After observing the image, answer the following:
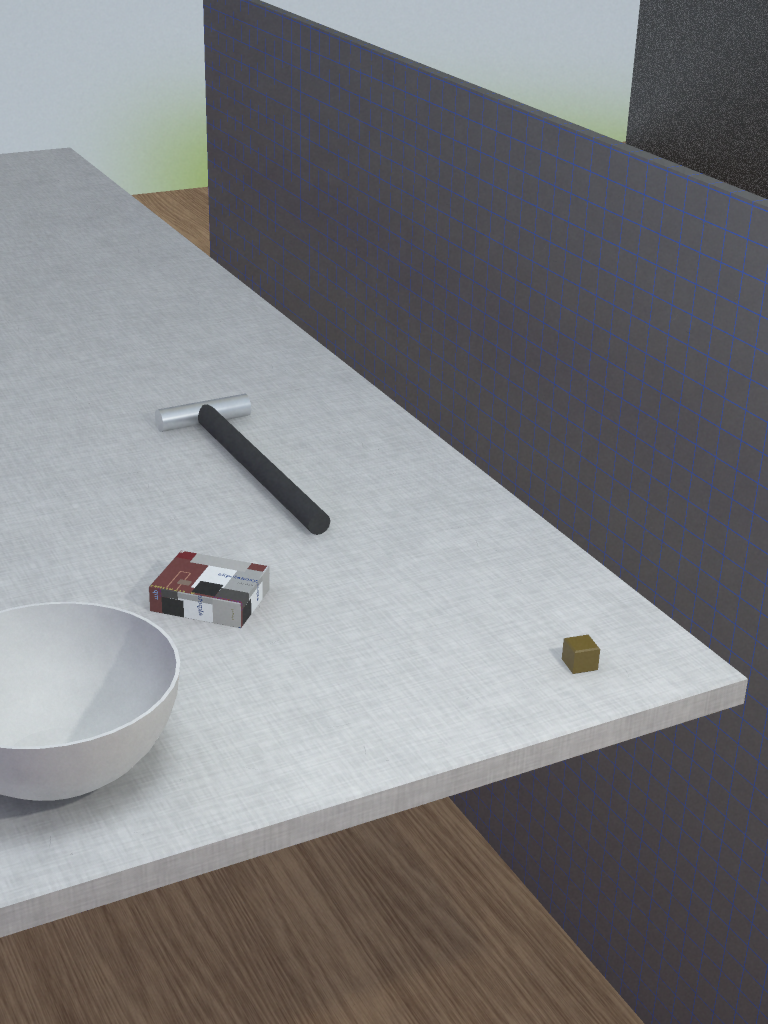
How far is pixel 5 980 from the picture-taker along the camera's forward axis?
2169 millimetres

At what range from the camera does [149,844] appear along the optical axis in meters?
1.085

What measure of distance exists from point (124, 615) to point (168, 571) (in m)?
0.181

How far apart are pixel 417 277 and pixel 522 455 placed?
0.365 metres

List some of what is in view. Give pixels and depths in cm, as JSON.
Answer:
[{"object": "bowl", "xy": [79, 696], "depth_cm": 121.6}, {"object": "block", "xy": [580, 654], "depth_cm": 128.8}]

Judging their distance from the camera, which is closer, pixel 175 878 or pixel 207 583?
pixel 175 878

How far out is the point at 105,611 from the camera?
121.0 cm

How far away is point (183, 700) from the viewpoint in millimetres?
1246

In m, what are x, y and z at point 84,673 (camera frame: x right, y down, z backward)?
(-0.246, 0.133, -1.220)

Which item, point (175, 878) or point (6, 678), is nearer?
point (175, 878)

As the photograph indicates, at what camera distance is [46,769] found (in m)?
1.052

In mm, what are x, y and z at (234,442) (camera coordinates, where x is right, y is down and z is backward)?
(-165, -77, -1644)

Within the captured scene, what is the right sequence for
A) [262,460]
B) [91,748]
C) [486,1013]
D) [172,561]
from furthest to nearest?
[486,1013], [262,460], [172,561], [91,748]

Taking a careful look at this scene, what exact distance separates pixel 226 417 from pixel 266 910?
3.042ft

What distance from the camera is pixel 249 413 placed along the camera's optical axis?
5.755 feet

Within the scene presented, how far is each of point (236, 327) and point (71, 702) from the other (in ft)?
2.973

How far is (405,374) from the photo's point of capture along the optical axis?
7.888 feet

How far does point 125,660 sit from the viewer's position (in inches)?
47.69
